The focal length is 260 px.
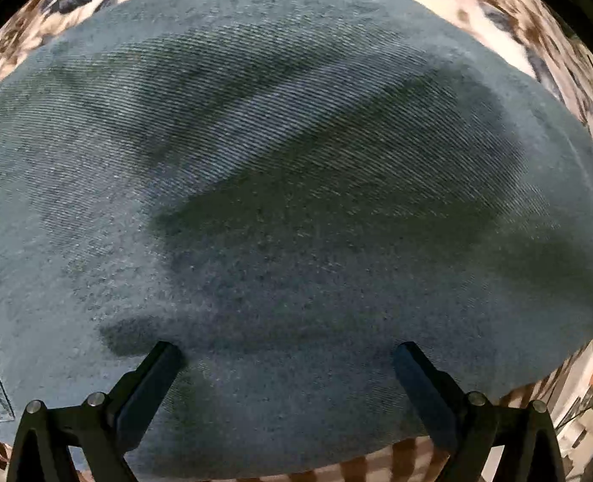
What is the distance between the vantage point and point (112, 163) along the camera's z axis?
73mm

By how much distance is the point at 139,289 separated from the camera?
3.21 inches

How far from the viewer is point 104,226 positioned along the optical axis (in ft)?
0.252

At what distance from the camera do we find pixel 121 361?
8.5cm

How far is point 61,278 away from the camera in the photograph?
0.076m

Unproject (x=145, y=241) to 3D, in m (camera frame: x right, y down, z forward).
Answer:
(-0.052, -0.001, 0.079)

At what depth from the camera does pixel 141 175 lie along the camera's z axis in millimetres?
76

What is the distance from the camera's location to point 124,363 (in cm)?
8.5

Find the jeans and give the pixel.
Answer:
(284, 191)

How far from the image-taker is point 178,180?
0.253 ft
